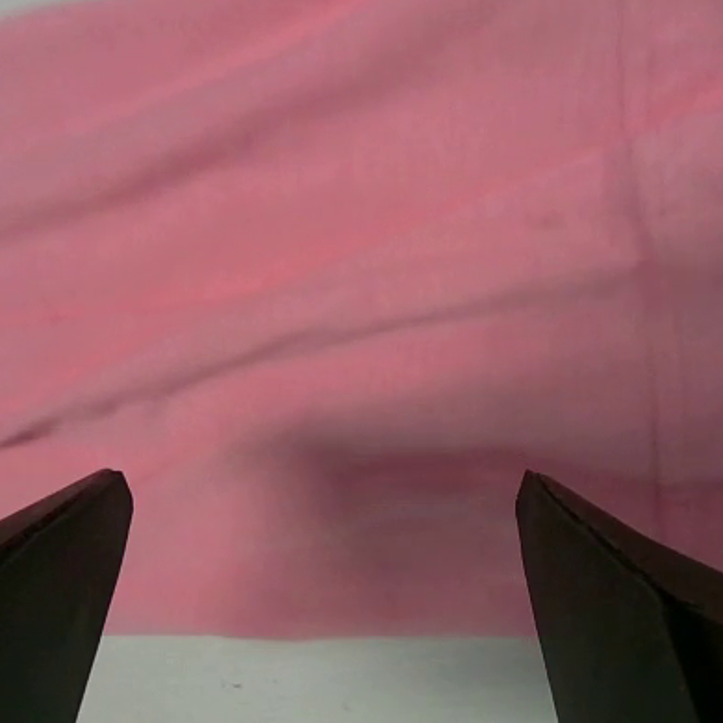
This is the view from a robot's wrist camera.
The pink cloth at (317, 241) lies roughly 71 mm from the fingertips.
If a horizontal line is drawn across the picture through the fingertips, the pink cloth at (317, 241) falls above it.
